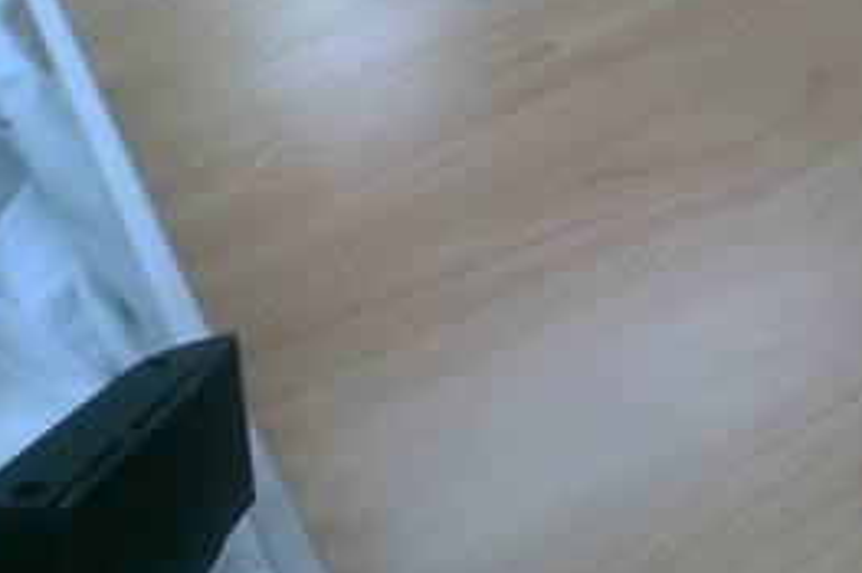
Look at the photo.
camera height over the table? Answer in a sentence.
It's 18 cm up.
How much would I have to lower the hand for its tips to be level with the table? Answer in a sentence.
The drop is 7 cm.
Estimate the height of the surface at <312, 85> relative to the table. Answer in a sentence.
Its height is 0 cm.
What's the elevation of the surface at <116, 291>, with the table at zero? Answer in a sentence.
It's 4 cm up.
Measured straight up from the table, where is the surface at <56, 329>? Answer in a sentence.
Its height is 3 cm.
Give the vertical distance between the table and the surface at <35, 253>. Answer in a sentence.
It's 4 cm up.
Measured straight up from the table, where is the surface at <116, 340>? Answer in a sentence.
It's 3 cm up.
